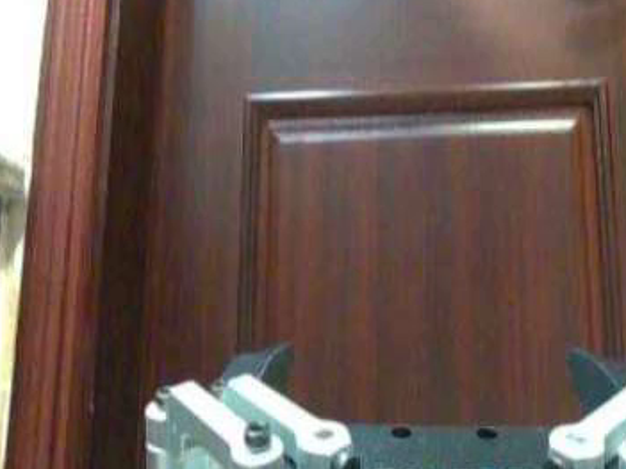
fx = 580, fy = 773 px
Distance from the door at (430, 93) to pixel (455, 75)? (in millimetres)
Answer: It comes to 36 mm.
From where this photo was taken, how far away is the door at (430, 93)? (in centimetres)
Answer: Its depth is about 71.2 cm.
